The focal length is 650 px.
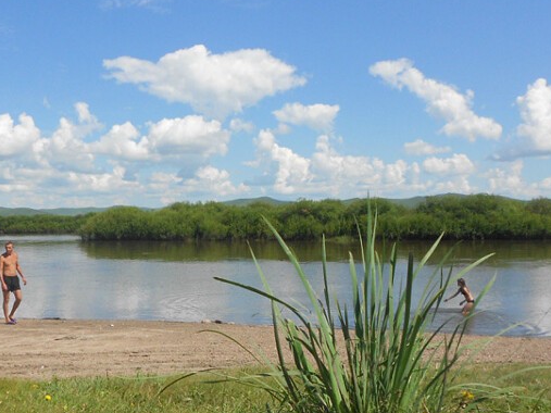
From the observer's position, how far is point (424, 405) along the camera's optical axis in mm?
4241

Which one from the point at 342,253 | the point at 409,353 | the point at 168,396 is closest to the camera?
the point at 409,353

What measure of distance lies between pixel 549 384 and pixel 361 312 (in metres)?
5.19

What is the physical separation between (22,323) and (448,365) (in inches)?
636

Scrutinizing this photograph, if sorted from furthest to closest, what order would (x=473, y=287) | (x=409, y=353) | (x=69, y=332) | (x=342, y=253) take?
(x=342, y=253) → (x=473, y=287) → (x=69, y=332) → (x=409, y=353)

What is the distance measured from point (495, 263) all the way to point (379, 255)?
42.9m

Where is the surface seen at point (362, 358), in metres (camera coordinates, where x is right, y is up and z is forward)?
(0.58, -1.01, 4.32)

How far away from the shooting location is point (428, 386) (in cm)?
425

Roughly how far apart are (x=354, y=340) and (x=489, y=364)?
608 centimetres

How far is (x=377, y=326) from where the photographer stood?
455cm

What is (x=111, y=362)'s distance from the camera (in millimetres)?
11347

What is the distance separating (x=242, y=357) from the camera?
41.4ft

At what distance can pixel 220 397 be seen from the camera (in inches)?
285

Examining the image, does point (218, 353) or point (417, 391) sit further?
point (218, 353)

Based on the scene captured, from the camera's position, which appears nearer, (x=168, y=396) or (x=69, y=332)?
(x=168, y=396)

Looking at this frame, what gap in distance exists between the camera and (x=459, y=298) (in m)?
27.9

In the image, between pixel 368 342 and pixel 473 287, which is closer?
pixel 368 342

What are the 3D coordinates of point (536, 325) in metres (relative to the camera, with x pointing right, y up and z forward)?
(8.09, -3.72, 20.47)

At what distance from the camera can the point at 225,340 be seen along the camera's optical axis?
15.2 m

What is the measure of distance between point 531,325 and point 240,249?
5053 cm

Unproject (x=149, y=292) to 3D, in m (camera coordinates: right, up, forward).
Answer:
(-6.01, -4.14, 30.53)

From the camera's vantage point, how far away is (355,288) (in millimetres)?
4554

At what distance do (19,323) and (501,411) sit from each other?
16.0m
